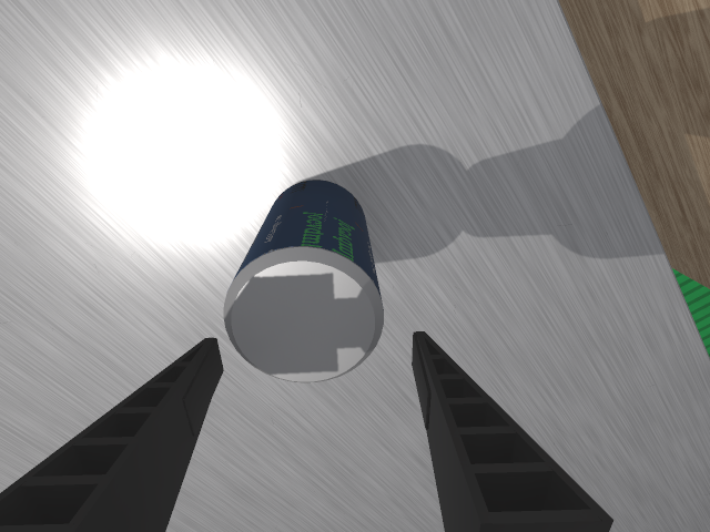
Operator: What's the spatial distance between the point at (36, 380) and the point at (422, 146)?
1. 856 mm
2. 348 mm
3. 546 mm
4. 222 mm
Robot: 2
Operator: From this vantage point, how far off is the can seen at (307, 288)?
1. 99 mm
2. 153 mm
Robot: 2
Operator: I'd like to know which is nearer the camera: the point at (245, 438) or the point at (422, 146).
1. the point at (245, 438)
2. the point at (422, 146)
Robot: 2
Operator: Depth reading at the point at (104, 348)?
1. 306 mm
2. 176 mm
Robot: 1
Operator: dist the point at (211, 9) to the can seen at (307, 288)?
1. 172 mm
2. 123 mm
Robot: 1
